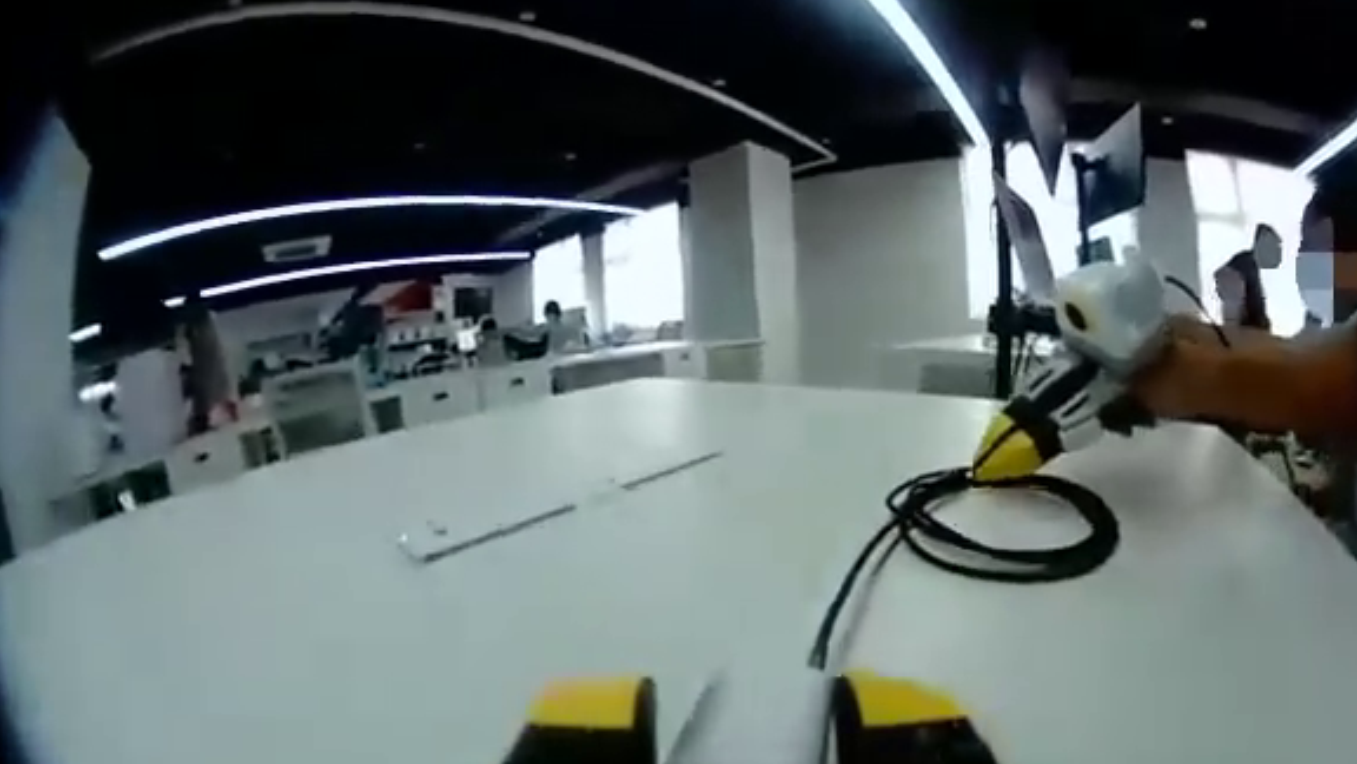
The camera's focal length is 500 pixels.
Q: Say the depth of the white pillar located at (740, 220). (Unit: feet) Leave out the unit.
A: 13.8
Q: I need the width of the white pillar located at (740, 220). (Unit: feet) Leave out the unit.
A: 3.5
